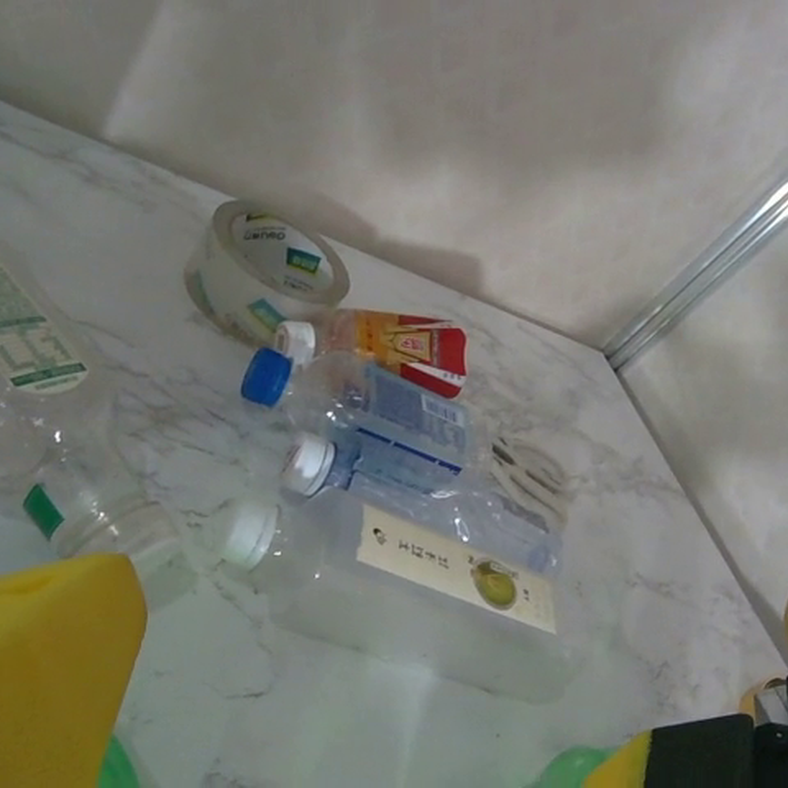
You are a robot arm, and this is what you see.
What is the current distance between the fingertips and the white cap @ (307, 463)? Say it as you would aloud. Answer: two hundred fifty-four millimetres
